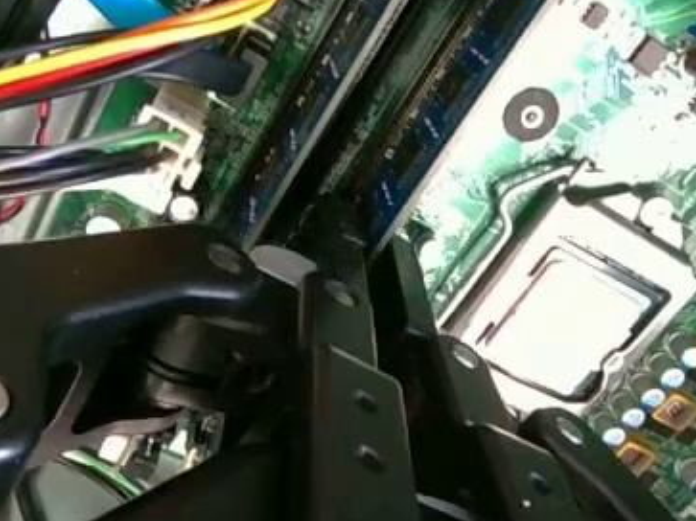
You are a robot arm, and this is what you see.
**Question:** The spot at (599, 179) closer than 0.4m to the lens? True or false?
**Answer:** True

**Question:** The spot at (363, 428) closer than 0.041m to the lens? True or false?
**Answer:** False

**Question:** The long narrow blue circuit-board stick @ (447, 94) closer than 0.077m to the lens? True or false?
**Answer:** False

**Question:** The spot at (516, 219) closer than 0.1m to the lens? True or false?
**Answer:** False

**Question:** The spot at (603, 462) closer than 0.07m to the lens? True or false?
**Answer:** False

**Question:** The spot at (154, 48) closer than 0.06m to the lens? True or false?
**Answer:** False

